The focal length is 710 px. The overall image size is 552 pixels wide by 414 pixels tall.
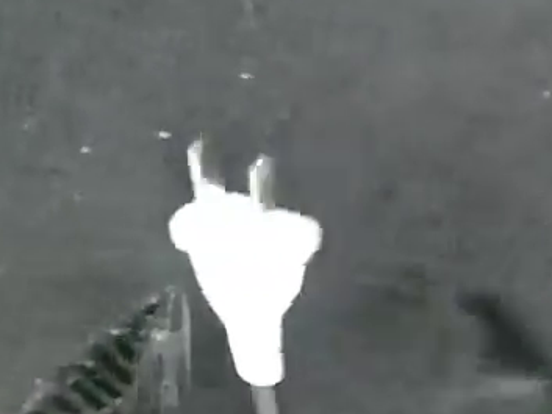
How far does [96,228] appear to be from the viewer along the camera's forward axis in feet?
0.45

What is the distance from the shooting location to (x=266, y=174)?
0.429 ft

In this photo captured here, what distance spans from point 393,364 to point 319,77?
0.07m

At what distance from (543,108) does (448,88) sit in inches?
0.66

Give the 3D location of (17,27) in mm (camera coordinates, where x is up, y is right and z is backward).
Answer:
(30, -44, -119)

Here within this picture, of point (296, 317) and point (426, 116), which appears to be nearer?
point (426, 116)

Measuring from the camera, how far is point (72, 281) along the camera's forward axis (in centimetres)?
14.3

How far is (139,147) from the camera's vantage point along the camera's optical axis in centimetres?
12.9

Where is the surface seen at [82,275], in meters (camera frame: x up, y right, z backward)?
(-0.014, -0.039, -0.143)

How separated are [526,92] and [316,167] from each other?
3.8 centimetres

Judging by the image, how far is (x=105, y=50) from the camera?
12.1 cm

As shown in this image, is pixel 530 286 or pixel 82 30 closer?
pixel 82 30

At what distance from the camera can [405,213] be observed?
134mm

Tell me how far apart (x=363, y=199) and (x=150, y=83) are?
4.4 cm

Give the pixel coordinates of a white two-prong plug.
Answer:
[246,250]

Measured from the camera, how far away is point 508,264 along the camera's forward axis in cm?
13.9

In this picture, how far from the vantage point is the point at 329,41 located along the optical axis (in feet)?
0.39
